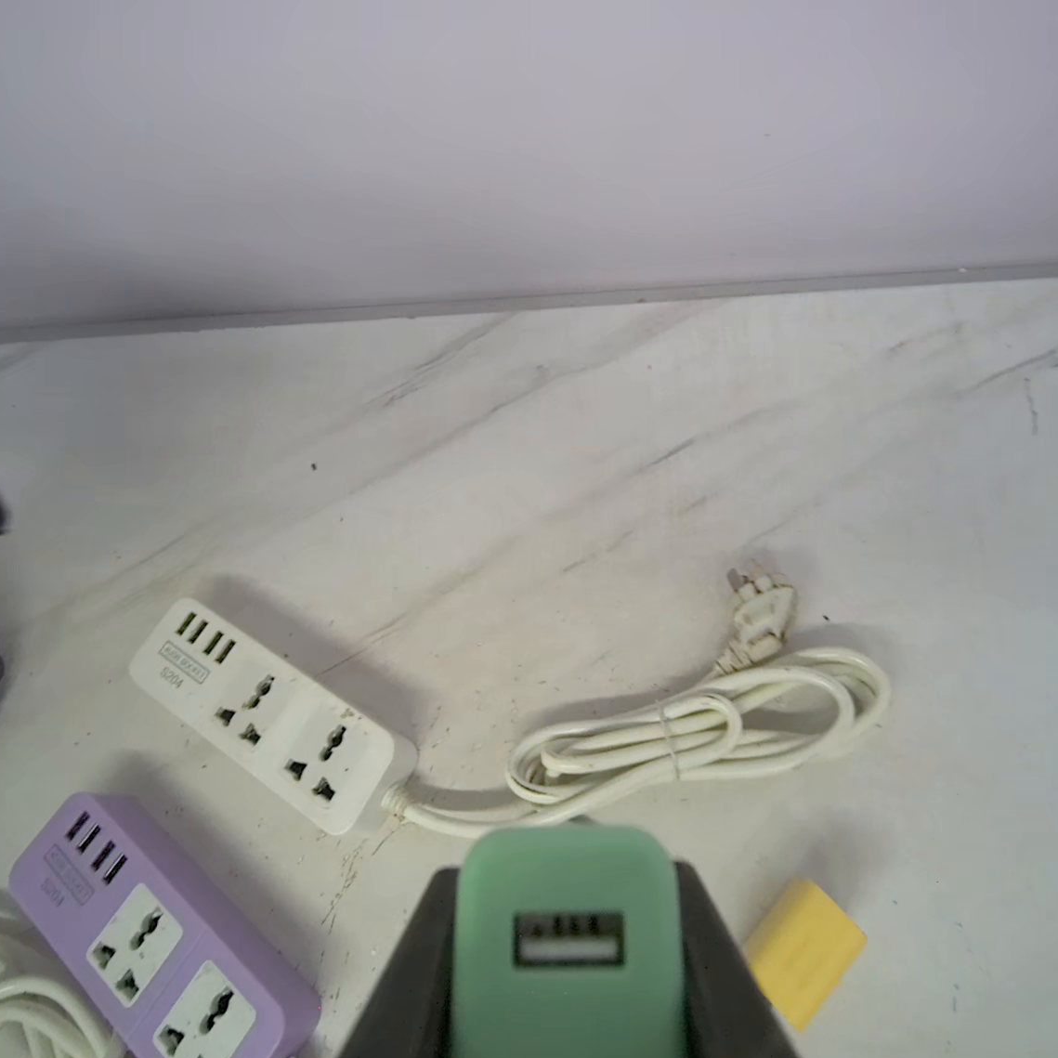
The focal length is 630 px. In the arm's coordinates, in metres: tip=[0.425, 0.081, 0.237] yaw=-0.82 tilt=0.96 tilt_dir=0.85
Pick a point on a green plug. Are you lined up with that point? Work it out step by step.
Green plug: at (570, 973)
Going straight down, the gripper lands at: (563, 906)
Error right in the picture ≈ 0.004 m
Error up in the picture ≈ -0.007 m
Picture right, in the arm's axes = (cos(yaw), sin(yaw)) = (cos(-0.82), sin(-0.82)) = (0.682, -0.731)
Picture up, in the arm's axes = (-sin(yaw), cos(yaw)) = (0.731, 0.682)
Move = error right * picture right + error up * picture up = 0.004 * (0.682, -0.731) + (-0.007) * (0.731, 0.682) = (-0.002, -0.008) m
New position = tip + move = (0.425, 0.081) + (-0.002, -0.008) = (0.423, 0.073) m
Distance to move = sqrt((-0.002)^2 + (-0.008)^2) = 0.008 m
Lined up (within 0.02 m)? 0.008 < 0.02, so yes
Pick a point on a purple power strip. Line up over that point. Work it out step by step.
Purple power strip: at (161, 966)
Going straight down, the gripper lands at: (563, 906)
Error right in the picture ≈ -0.205 m
Error up in the picture ≈ -0.022 m
Picture right, in the arm's axes = (cos(yaw), sin(yaw)) = (cos(-0.82), sin(-0.82)) = (0.682, -0.731)
Picture up, in the arm's axes = (-sin(yaw), cos(yaw)) = (0.731, 0.682)
Move = error right * picture right + error up * picture up = -0.205 * (0.682, -0.731) + (-0.022) * (0.731, 0.682) = (-0.156, 0.135) m
New position = tip + move = (0.425, 0.081) + (-0.156, 0.135) = (0.269, 0.216) m
Distance to move = sqrt((-0.156)^2 + 0.135^2) = 0.206 m
Lined up to begin with (within 0.02 m)? 0.206 >= 0.02, so no
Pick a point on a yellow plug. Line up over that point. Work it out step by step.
Yellow plug: at (803, 951)
Going straight down, the gripper lands at: (563, 906)
Error right in the picture ≈ 0.066 m
Error up in the picture ≈ -0.013 m
Picture right, in the arm's axes = (cos(yaw), sin(yaw)) = (cos(-0.82), sin(-0.82)) = (0.682, -0.731)
Picture up, in the arm's axes = (-sin(yaw), cos(yaw)) = (0.731, 0.682)
Move = error right * picture right + error up * picture up = 0.066 * (0.682, -0.731) + (-0.013) * (0.731, 0.682) = (0.036, -0.057) m
New position = tip + move = (0.425, 0.081) + (0.036, -0.057) = (0.461, 0.024) m
Distance to move = sqrt(0.036^2 + (-0.057)^2) = 0.067 m
Lined up to begin with (within 0.02 m)? 0.067 >= 0.02, so no
